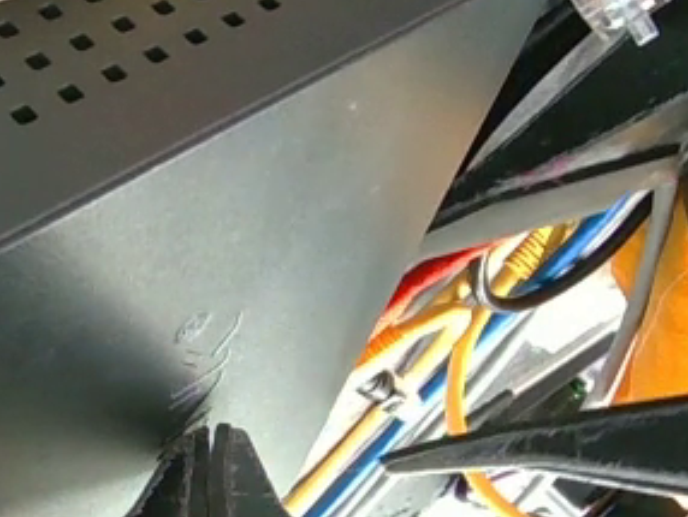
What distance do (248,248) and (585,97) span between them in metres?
0.087

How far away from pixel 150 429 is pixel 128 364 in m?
0.026

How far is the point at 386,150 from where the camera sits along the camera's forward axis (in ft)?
0.409

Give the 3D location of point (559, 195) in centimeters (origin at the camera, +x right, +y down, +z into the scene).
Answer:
(4.3, -1.2, 20.1)

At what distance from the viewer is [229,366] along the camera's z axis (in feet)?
0.463

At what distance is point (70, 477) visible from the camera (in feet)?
0.411

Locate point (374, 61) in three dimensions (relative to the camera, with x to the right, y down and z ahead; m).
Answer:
(0.003, -0.021, 0.103)

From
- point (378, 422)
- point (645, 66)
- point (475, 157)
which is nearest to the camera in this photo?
point (645, 66)

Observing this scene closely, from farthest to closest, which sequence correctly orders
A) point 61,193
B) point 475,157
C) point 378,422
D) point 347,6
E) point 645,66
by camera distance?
point 378,422, point 475,157, point 645,66, point 347,6, point 61,193

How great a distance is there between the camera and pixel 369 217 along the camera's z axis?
13.9cm

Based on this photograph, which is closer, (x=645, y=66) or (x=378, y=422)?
(x=645, y=66)

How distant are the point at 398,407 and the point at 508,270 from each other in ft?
0.239

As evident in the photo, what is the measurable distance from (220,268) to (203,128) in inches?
1.07

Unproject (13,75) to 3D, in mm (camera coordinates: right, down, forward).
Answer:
(-31, -17, 86)

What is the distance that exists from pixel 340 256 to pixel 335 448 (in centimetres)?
21.1

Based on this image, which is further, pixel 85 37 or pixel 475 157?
pixel 475 157

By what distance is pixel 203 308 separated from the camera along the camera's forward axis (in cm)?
11.7

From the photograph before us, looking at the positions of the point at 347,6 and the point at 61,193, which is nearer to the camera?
the point at 61,193

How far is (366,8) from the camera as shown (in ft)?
0.344

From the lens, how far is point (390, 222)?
0.147 metres

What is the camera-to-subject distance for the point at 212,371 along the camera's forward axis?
137 mm

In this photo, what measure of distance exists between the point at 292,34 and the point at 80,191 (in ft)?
0.100

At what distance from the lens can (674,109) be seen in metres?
0.172
